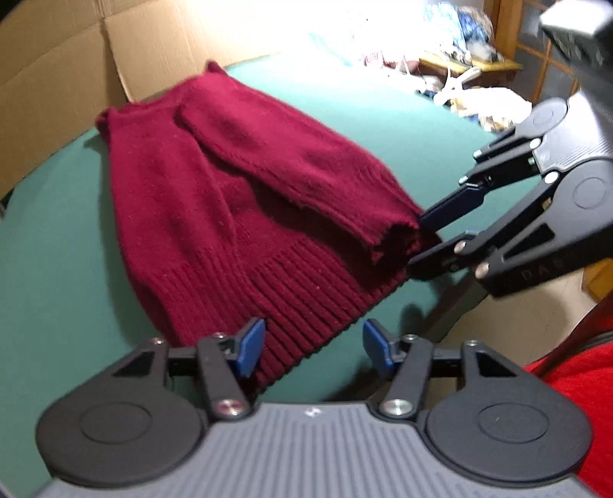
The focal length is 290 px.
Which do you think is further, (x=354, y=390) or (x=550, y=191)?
(x=354, y=390)

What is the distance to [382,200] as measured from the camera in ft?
0.69

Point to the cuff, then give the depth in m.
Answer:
(399, 237), 0.190 m

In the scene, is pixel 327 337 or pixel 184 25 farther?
pixel 184 25

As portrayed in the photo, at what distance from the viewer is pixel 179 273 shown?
0.575 ft

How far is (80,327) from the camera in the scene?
174 millimetres

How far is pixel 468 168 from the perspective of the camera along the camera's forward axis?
0.910ft

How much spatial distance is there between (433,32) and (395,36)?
0.504 feet

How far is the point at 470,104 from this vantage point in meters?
0.48

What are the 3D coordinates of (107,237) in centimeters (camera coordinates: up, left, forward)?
(1.5, 20.5, 23.4)

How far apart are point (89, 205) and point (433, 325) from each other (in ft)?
1.26

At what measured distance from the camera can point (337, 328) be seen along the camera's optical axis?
169mm

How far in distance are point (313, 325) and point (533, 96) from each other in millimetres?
1906

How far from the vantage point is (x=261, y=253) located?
0.653ft

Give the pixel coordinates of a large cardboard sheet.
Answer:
(56, 76)

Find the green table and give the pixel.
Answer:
(56, 268)

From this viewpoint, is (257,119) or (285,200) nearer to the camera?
(285,200)

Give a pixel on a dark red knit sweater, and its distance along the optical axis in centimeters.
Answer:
(230, 183), 23.5 centimeters

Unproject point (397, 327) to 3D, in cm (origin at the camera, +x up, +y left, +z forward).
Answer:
(-4.7, -5.4, 17.3)

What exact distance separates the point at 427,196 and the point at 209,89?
34.8 cm

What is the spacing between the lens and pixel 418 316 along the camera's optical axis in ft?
0.58
